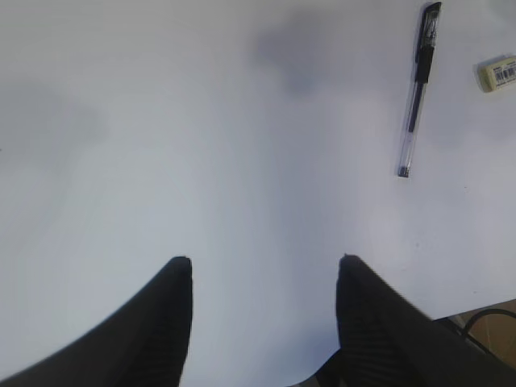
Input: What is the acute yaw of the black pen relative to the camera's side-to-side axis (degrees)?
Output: 82 degrees
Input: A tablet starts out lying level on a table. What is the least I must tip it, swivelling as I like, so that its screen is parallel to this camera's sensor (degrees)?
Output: 9 degrees
